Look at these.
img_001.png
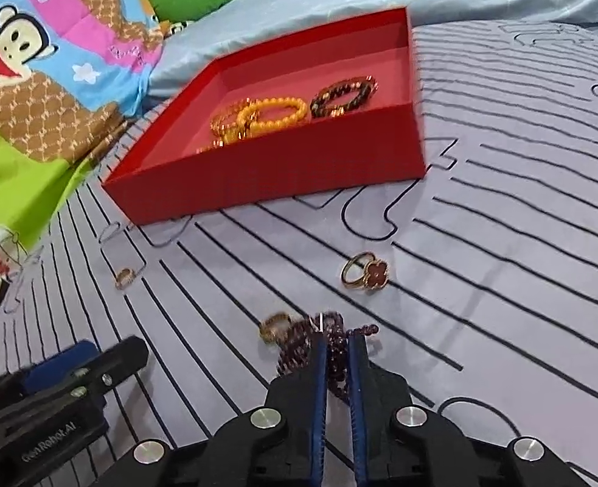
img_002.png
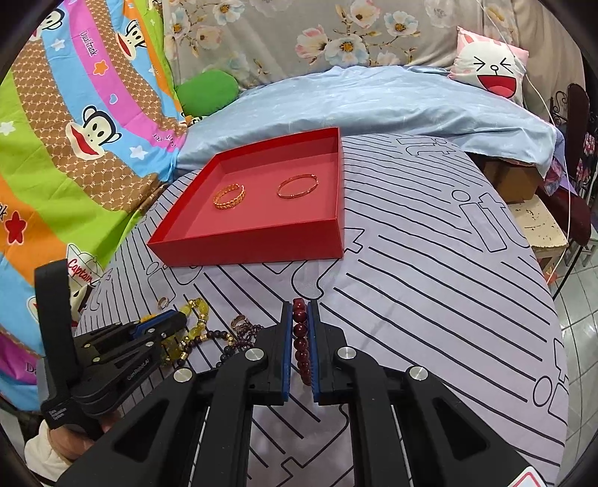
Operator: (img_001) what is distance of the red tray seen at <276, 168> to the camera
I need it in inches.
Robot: Its depth is about 8.8 inches.
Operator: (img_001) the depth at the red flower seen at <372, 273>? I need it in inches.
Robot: Looks like 6.7 inches.
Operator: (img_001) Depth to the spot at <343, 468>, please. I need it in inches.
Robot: Estimated at 4.8 inches.
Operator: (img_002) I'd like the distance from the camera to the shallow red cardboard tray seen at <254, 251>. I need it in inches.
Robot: Roughly 9.0 inches.
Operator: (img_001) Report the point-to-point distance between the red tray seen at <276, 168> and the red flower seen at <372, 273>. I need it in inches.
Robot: Best guess: 3.7 inches.
